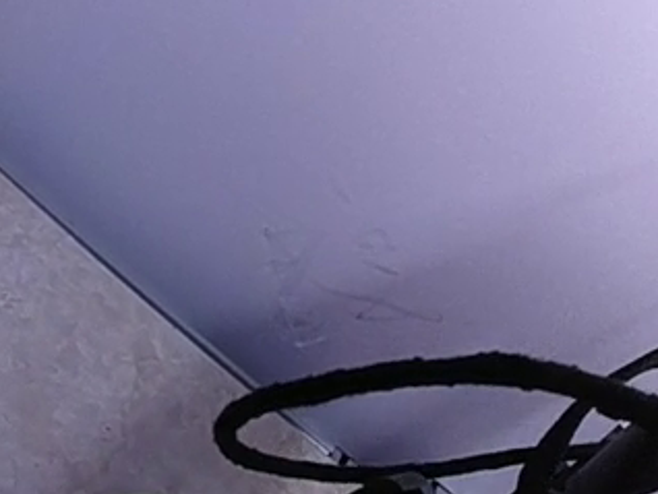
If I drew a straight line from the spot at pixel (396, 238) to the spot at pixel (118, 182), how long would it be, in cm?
Approximately 30.3 centimetres.
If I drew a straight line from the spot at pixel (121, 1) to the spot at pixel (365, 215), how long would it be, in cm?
Approximately 33.2 centimetres.
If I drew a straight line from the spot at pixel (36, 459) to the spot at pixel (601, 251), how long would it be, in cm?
Approximately 51.2 centimetres.
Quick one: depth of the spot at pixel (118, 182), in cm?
Around 76.3 centimetres.
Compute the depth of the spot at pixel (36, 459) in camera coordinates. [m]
Depth: 0.468 metres.
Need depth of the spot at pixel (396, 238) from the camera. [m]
Depth: 0.700 metres.
